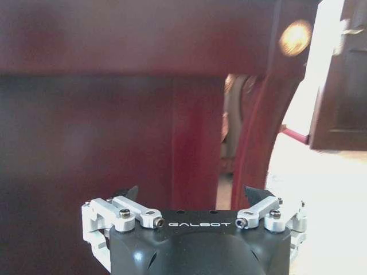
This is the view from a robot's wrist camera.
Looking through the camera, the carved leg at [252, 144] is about 18in away.
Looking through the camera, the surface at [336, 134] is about 73in away.
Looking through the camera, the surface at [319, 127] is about 73in away.
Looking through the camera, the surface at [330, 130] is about 73in away.
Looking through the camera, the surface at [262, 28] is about 13in away.
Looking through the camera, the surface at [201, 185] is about 34in away.
